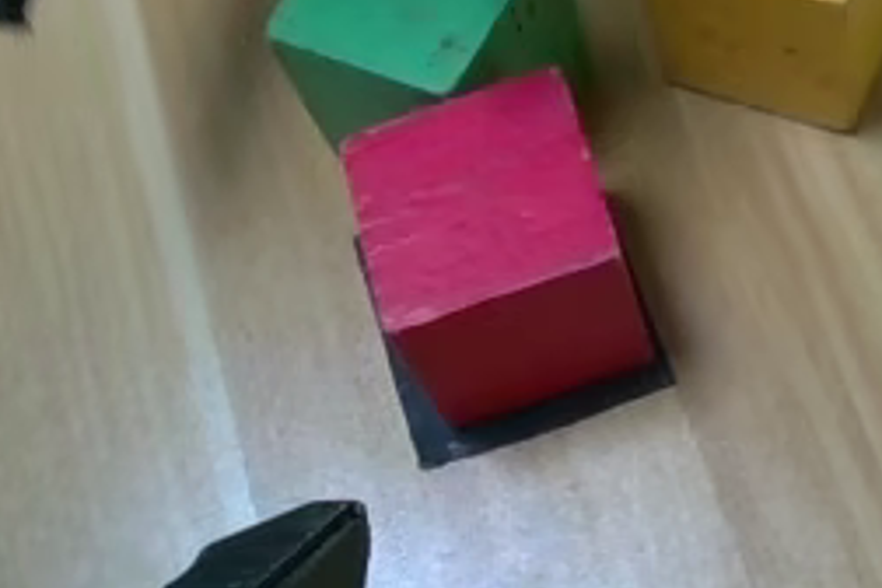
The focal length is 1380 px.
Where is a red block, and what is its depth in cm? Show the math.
Location: (488, 236)
Edges: (442, 107), (539, 399)
Size in the image = sqrt((539 - 442)^2 + (399 - 107)^2) = 308 px
Real size: about 5.3 cm
Distance = focal length * real size / size in the image = 1380 * 5.3 / 308 = 23.7 cm
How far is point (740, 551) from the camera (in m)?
0.24
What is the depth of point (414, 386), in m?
0.26
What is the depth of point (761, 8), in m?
0.24
